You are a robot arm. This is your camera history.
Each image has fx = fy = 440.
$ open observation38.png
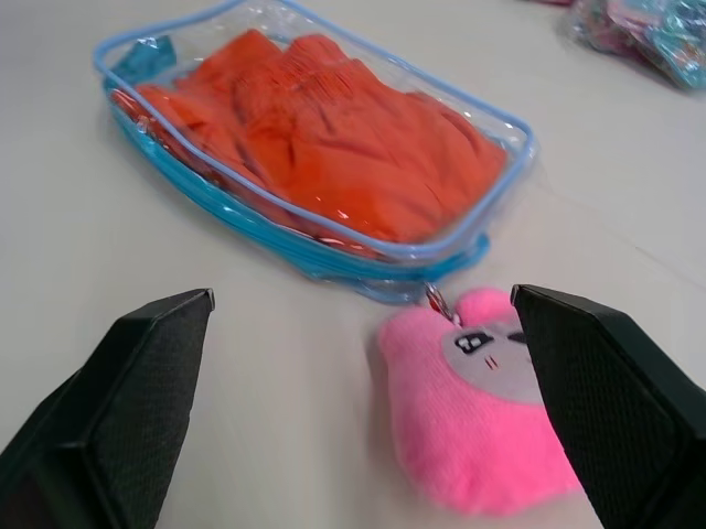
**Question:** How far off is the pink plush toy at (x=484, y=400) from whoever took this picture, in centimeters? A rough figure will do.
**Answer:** 14 cm.

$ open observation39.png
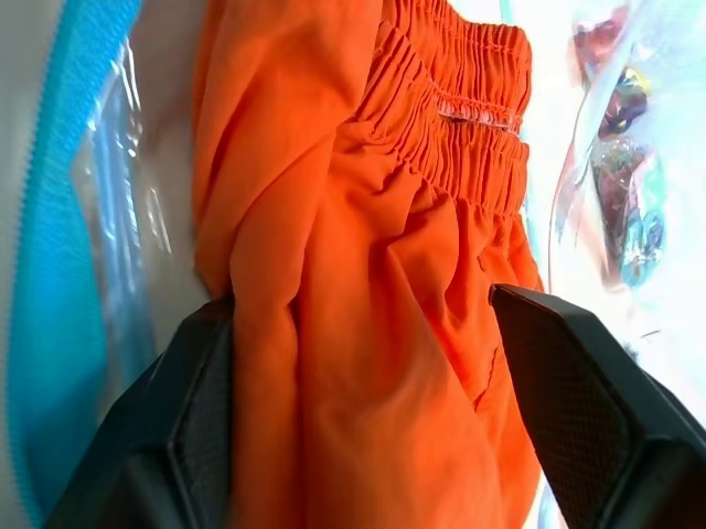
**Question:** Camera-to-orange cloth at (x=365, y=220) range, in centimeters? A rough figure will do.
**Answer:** 11 cm.

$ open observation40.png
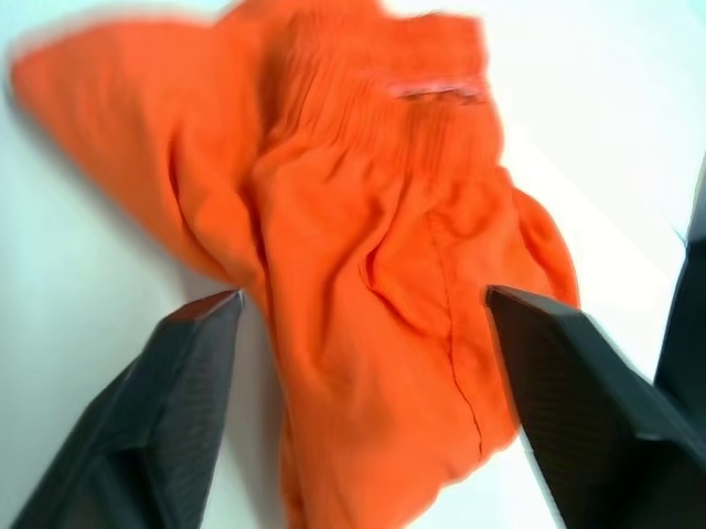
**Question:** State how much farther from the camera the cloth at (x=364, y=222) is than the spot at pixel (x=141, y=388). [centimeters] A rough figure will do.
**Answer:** 9 cm.

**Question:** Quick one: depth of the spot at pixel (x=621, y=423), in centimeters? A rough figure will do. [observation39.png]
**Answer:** 6 cm.

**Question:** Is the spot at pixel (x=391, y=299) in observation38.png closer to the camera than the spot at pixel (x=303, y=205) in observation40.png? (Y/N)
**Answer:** N.

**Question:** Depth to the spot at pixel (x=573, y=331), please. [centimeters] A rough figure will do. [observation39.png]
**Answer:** 7 cm.

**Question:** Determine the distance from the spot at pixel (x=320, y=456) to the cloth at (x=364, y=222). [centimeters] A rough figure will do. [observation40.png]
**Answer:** 8 cm.

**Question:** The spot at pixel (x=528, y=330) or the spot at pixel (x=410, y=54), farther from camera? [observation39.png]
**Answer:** The spot at pixel (x=410, y=54).

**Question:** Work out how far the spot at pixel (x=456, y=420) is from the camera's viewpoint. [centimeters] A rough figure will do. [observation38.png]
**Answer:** 14 cm.

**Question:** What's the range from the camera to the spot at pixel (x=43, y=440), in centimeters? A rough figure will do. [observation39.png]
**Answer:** 7 cm.

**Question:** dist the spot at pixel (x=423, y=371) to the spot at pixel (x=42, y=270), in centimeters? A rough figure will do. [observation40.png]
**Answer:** 13 cm.

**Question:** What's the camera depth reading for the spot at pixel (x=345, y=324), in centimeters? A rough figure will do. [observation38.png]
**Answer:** 22 cm.

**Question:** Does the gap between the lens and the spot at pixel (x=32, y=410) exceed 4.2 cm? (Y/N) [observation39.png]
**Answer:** Y.

